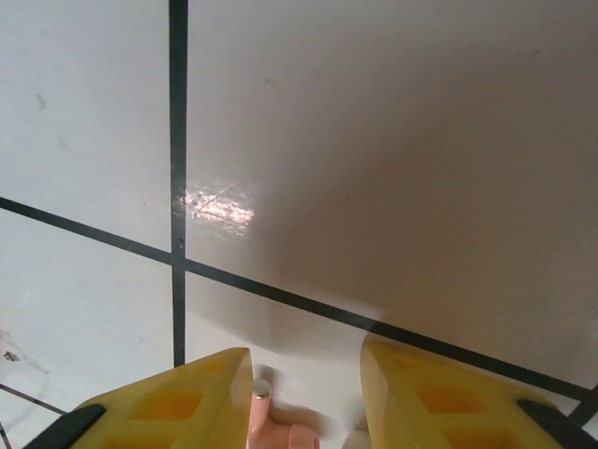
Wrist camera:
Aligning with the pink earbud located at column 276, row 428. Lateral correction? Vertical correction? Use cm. Left 0.9 centimetres, then down 3.1 centimetres.
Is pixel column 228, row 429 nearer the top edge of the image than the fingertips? No.
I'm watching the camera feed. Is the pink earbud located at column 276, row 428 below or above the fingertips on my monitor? Below.
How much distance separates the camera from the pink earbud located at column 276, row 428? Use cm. 11.1 centimetres.
